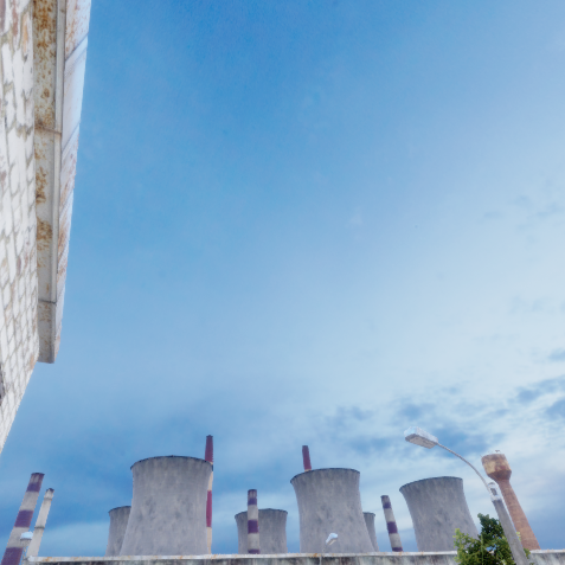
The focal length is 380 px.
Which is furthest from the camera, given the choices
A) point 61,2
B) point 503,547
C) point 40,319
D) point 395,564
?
point 395,564

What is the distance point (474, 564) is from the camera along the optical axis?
49.0 feet

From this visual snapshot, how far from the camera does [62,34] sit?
12.3 ft

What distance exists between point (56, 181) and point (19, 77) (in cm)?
150

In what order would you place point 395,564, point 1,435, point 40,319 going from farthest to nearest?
point 395,564 → point 40,319 → point 1,435

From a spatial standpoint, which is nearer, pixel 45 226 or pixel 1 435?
pixel 45 226

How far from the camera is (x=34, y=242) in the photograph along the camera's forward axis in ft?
18.1

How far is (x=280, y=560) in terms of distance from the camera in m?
27.2

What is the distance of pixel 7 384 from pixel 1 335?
4.58 ft

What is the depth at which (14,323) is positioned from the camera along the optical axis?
545cm

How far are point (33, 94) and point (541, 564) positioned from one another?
51691mm

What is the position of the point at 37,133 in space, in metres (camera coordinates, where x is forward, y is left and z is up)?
(4.42, 2.93, 1.77)

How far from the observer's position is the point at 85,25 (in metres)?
4.38

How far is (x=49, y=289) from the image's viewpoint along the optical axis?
6.37 metres

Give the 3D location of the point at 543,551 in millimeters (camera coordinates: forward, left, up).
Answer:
(37427, -25083, -26053)

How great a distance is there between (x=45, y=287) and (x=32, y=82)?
351 centimetres

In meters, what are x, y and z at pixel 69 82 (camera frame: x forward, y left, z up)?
(4.24, 2.44, 2.27)

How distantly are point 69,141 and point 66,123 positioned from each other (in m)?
0.36

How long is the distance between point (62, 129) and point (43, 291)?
3.20 metres

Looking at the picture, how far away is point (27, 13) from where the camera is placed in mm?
3495

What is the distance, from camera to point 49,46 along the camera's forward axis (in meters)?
3.80

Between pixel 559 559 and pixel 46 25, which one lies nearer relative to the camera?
pixel 46 25
